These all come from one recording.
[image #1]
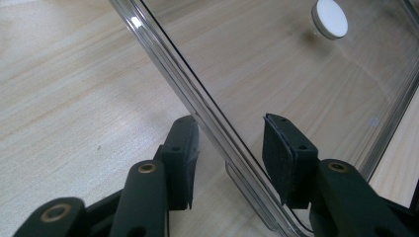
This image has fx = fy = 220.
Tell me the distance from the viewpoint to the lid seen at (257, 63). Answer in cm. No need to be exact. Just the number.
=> 17
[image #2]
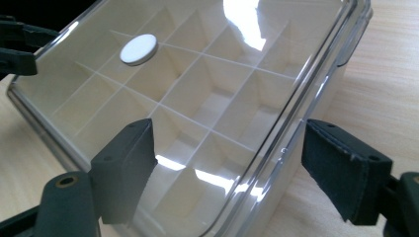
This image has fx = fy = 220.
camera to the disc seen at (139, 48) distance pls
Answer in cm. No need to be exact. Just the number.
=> 18
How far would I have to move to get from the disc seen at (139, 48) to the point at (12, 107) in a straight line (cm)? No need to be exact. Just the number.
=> 34
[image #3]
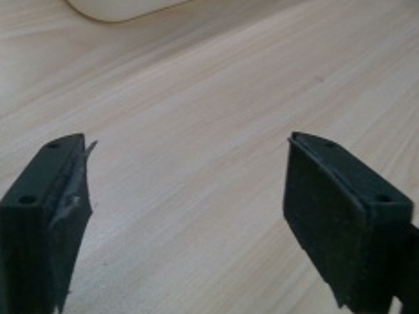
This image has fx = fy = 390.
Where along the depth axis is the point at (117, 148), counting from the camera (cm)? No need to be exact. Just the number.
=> 18
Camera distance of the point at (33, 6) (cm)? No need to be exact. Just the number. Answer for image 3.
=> 21
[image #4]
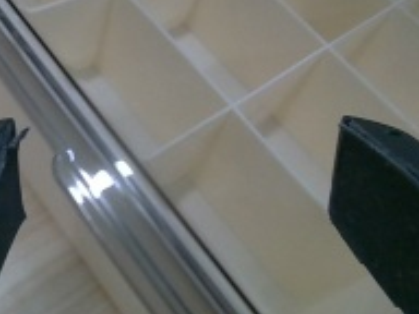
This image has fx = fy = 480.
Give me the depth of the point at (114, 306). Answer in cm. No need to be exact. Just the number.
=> 16
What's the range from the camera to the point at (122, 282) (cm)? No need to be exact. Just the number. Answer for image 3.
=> 15
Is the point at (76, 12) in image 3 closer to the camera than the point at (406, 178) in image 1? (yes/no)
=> No
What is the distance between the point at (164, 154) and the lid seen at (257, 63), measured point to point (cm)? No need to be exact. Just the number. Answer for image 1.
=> 12
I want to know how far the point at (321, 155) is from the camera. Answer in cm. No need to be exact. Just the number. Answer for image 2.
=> 8
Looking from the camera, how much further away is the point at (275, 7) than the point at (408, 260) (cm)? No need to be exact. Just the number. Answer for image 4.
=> 11
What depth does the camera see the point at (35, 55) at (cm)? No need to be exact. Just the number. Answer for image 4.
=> 10
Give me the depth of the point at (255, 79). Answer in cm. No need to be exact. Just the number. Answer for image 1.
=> 16
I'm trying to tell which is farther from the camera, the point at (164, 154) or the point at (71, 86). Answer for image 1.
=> point at (71, 86)
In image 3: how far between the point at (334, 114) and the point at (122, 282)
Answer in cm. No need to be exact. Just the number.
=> 17
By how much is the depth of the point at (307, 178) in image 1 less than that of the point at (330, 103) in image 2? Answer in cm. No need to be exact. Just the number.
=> 11
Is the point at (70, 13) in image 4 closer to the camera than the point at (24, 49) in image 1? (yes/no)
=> No
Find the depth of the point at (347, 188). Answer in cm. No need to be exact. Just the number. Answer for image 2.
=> 7
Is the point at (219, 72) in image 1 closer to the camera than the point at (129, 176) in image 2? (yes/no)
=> No
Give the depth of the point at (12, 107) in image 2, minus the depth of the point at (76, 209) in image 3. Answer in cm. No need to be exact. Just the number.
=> 28
